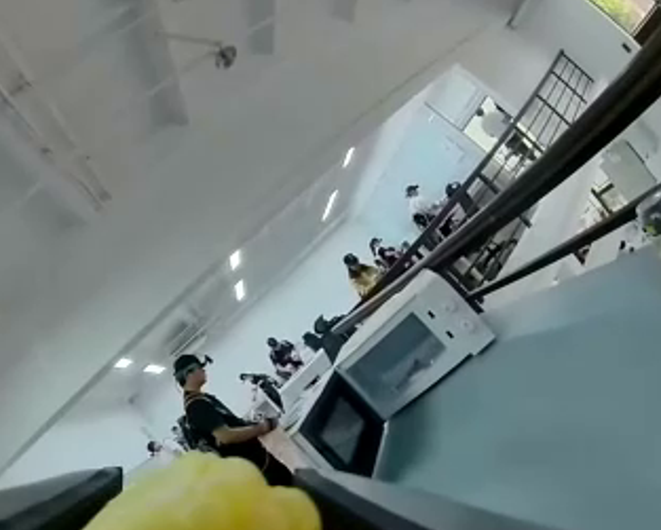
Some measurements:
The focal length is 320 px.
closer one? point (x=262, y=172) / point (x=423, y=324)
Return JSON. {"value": "point (x=423, y=324)"}
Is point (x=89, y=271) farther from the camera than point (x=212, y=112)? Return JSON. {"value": false}
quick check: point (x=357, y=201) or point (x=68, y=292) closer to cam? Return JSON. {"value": "point (x=68, y=292)"}
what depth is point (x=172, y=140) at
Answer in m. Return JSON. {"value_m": 3.02}
